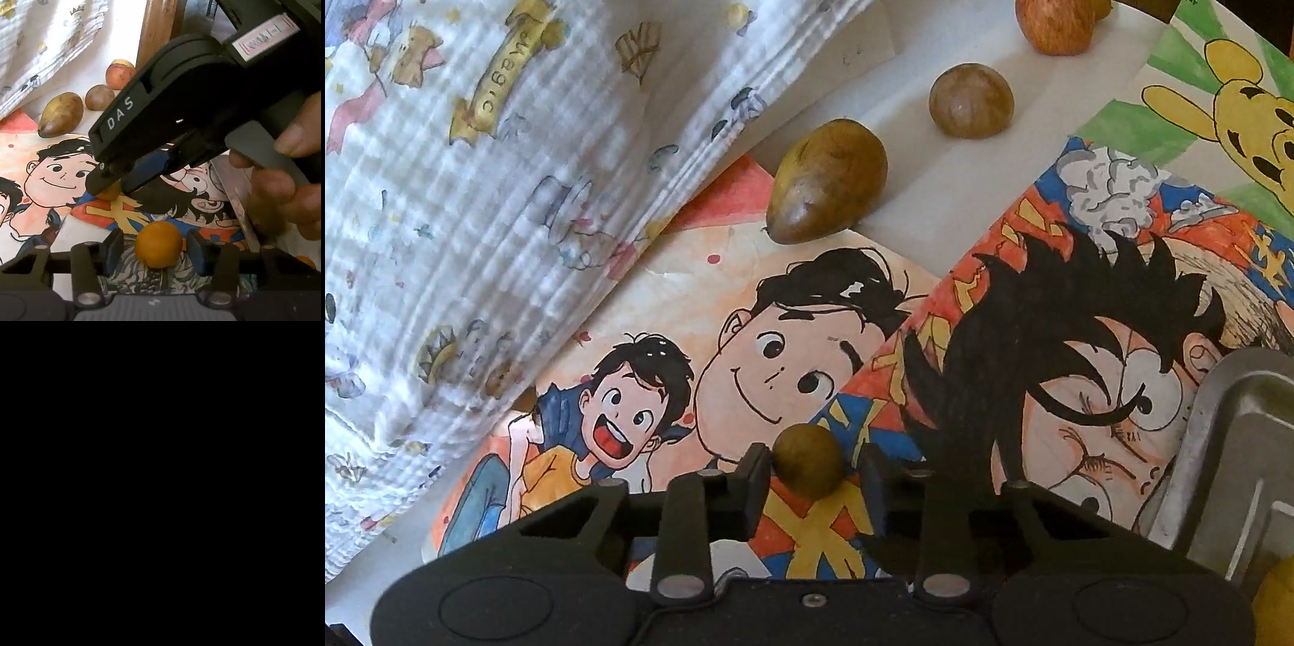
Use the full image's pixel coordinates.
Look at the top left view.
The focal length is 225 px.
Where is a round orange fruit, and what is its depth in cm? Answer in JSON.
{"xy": [158, 245], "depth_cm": 14.1}
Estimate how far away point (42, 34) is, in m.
0.219
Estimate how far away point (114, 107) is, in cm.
10.1
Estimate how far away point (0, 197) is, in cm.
17.1
